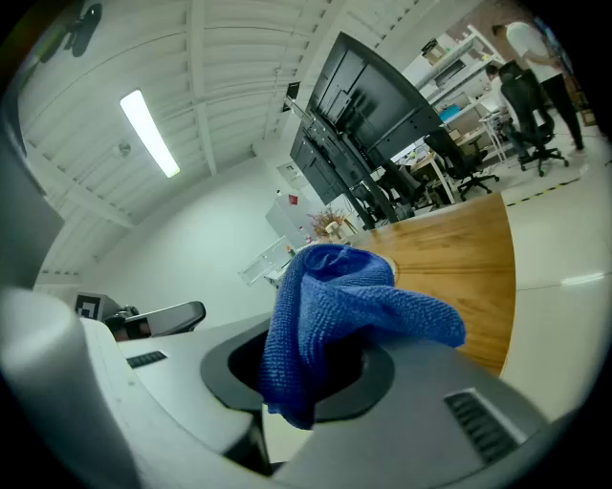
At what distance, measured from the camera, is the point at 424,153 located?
1.600 metres

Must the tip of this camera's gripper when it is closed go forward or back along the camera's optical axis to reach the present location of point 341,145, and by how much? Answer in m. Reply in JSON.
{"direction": "forward", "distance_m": 0.637}

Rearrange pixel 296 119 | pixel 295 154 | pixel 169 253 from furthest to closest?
pixel 296 119
pixel 169 253
pixel 295 154

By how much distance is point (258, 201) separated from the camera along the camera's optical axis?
2453 mm

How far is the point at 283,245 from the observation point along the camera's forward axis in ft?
5.046

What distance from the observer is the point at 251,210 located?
239.6cm

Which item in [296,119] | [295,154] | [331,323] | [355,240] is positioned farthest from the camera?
[296,119]

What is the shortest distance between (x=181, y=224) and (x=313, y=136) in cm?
247.6

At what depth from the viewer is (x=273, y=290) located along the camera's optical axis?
2324 millimetres

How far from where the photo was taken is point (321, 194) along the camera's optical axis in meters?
1.447

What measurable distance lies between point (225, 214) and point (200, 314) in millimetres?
2490

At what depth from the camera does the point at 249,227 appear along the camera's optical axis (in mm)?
2347

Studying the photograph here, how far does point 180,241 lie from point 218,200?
96.2 centimetres

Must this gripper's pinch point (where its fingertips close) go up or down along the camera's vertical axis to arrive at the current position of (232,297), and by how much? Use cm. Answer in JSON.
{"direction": "down", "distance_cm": 82.0}

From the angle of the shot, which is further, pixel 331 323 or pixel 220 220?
pixel 220 220

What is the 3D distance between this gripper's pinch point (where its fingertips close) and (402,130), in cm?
87.3

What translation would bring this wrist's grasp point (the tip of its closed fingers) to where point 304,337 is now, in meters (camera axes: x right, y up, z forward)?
(0.008, 0.005, -0.041)

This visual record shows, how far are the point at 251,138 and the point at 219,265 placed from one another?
8.046 ft

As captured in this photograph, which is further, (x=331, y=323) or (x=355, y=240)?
(x=355, y=240)

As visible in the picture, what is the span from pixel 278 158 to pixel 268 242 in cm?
172.8

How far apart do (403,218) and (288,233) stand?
1.666m

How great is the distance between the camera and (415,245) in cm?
36.8

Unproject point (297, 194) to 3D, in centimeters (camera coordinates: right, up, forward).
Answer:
(-8.4, 75.9, 218.6)

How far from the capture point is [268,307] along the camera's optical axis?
88.86 inches

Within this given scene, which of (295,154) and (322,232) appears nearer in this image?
(322,232)

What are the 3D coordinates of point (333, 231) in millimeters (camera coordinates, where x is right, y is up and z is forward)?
(156, 60, 742)

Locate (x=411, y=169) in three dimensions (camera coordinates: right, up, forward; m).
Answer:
(1.559, 1.060, 1.666)
